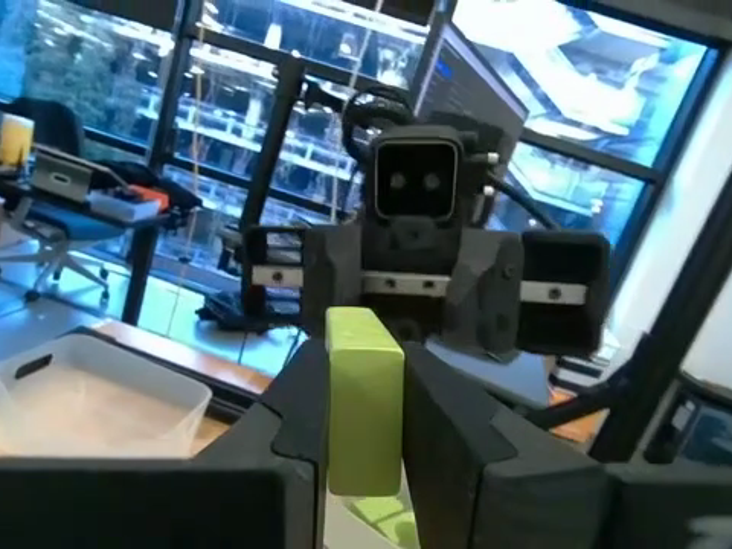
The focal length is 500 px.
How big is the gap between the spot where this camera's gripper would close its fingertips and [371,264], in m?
0.169

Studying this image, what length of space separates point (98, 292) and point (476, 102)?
279.7 centimetres

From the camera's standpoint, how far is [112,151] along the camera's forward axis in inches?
131.70

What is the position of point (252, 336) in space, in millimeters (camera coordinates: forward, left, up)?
(2967, 701, -379)

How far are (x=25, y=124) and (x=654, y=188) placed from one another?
11.612 ft

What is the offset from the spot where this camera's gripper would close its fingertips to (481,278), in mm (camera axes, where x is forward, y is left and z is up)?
(129, -53, 18)

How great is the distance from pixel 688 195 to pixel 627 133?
1.839 feet

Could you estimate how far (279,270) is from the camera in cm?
28.1

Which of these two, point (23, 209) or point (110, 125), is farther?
point (110, 125)

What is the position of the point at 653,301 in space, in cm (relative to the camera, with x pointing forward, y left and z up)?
(310.8, -171.7, -16.2)

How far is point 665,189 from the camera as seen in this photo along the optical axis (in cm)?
323.2

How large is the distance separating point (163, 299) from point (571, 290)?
3.041 m

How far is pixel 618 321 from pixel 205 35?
3.253m

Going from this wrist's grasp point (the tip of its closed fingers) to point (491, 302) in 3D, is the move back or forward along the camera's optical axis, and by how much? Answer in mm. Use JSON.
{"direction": "forward", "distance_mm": 136}

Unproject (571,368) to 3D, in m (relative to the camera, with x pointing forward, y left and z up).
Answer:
(3.177, -1.266, -0.586)

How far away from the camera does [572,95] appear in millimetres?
3243

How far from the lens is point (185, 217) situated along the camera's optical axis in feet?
7.533

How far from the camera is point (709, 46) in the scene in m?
3.121

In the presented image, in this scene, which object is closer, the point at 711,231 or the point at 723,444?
the point at 711,231

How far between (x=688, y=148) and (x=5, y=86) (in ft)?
14.870

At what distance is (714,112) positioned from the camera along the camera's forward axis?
2.981 m

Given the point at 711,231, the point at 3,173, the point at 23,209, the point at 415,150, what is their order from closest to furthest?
the point at 415,150
the point at 711,231
the point at 3,173
the point at 23,209

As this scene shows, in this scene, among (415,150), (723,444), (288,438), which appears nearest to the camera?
(288,438)

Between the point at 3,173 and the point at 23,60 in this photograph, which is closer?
the point at 3,173

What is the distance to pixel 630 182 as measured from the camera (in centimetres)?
332.7

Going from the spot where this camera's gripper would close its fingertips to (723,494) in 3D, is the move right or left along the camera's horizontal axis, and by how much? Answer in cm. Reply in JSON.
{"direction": "right", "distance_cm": 2.5}

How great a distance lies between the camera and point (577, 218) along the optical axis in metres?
3.394
